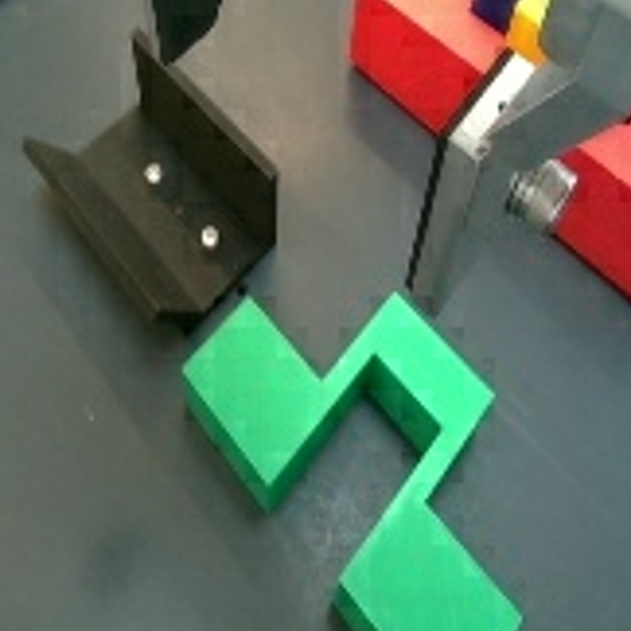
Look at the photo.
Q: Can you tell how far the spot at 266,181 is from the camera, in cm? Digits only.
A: 31.7
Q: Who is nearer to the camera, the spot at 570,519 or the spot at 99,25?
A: spot at 570,519
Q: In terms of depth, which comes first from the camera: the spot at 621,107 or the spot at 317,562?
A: spot at 621,107
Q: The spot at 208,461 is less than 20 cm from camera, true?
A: nope
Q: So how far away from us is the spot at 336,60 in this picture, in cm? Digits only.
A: 42.3
